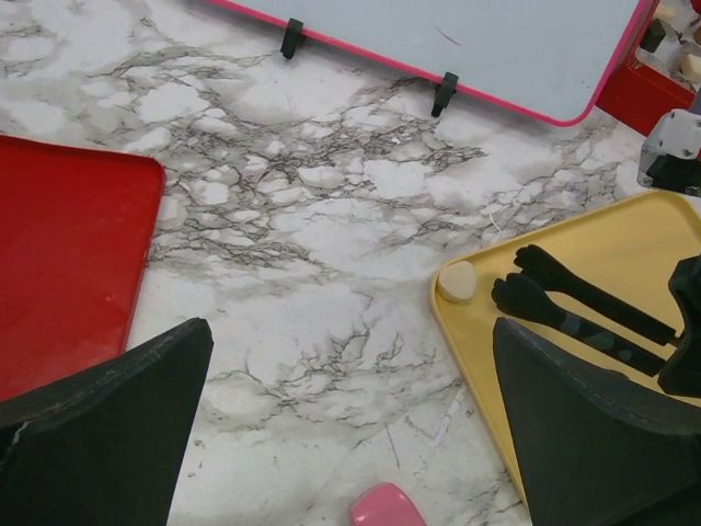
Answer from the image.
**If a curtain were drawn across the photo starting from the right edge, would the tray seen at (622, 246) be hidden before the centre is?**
yes

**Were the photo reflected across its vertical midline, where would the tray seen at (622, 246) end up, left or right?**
left

